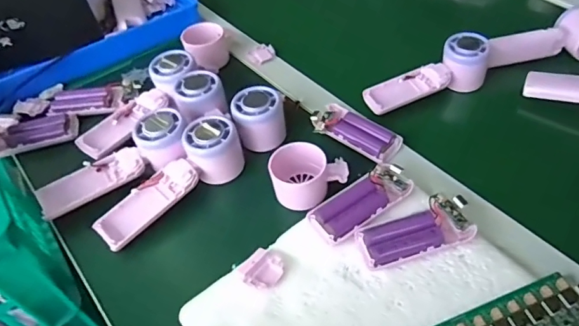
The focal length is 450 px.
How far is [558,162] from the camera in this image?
540 mm

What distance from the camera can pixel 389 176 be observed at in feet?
1.446

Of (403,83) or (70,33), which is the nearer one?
(403,83)

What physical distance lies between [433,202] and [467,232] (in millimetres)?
41

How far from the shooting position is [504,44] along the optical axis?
0.551 m

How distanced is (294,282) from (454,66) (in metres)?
0.328

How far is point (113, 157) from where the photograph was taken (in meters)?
0.520

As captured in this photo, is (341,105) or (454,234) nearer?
(454,234)

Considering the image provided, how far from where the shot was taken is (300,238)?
0.432 m

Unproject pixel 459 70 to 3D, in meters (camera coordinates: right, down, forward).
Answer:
(0.209, -0.114, 0.538)

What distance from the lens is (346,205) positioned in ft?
1.383

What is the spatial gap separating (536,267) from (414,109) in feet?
0.922

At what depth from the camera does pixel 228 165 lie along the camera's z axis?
0.494m

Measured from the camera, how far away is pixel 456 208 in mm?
408

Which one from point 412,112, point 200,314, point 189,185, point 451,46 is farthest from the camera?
point 412,112

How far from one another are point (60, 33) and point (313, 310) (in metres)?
0.522

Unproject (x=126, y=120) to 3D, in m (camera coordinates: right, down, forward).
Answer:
(-0.193, -0.051, 0.569)

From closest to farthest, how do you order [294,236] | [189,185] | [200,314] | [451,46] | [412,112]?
1. [200,314]
2. [294,236]
3. [189,185]
4. [451,46]
5. [412,112]

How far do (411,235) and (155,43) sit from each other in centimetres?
48.1

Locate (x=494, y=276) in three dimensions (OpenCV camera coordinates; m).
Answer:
(0.177, 0.098, 0.375)

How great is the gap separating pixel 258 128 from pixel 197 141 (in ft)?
0.222

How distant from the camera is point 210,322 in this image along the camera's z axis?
387 mm
